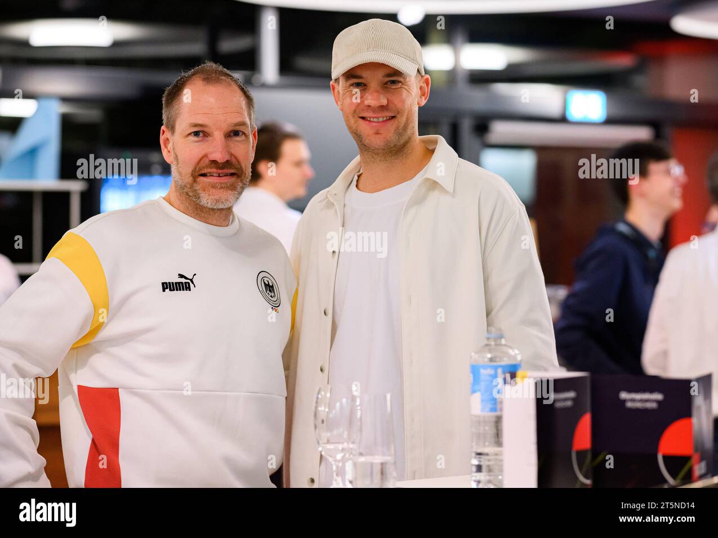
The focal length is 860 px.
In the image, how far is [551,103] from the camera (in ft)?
24.3

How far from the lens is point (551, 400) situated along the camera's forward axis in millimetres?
1534

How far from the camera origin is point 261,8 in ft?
22.4

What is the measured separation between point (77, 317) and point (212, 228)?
41cm

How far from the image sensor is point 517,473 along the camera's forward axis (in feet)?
5.11

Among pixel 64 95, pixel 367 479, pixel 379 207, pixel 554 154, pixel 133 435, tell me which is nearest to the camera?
pixel 367 479

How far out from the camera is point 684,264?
3.93 metres

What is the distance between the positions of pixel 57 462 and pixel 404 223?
1.59m

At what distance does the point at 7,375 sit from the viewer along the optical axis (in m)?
1.88

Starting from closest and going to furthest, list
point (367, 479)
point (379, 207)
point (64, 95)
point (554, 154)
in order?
point (367, 479)
point (379, 207)
point (64, 95)
point (554, 154)

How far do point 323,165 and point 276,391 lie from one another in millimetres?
4555

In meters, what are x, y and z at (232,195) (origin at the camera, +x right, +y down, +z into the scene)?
(-0.32, -0.19, 2.18)

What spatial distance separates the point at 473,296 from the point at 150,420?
0.90m

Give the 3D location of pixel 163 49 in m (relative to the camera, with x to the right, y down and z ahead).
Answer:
(-1.53, -1.72, 6.69)

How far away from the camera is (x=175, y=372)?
203cm

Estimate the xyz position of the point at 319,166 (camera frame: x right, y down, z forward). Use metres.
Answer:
(-0.31, -0.79, 6.58)

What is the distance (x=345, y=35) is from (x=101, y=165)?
3.23m

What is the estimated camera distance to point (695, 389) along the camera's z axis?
5.51 ft

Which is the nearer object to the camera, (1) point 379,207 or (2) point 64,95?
(1) point 379,207

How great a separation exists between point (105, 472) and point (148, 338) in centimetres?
33

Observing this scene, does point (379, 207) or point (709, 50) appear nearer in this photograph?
point (379, 207)

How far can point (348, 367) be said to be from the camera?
235 cm

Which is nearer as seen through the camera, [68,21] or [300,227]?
[300,227]
